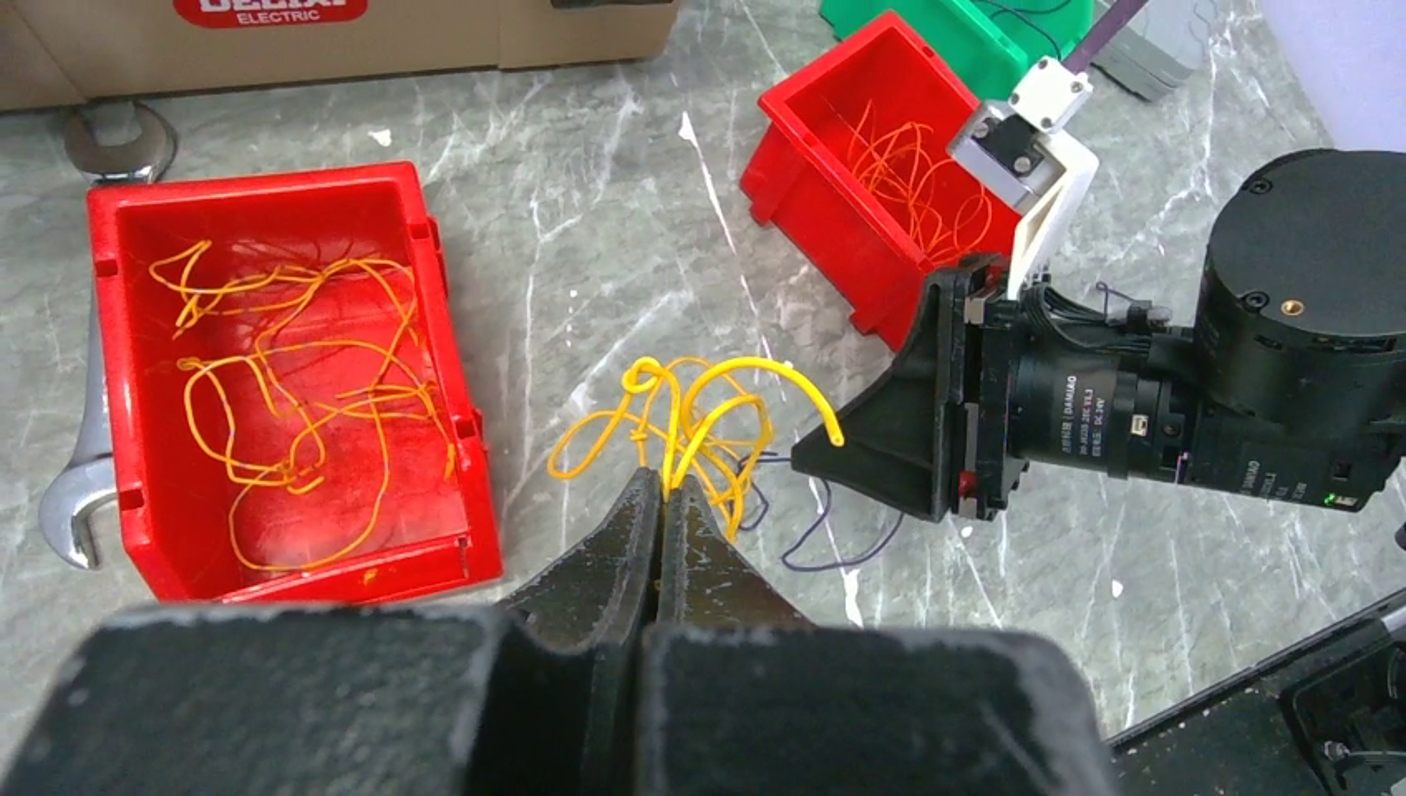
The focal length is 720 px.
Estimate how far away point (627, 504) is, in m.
0.12
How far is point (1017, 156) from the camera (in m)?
0.25
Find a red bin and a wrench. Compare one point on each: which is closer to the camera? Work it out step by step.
Red bin: pixel (881, 120), depth ≈ 44.9 cm
Wrench: pixel (125, 165), depth ≈ 34.5 cm
Compare the depths: 34.5 < 44.9
Answer: wrench
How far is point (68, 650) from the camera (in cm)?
29.0
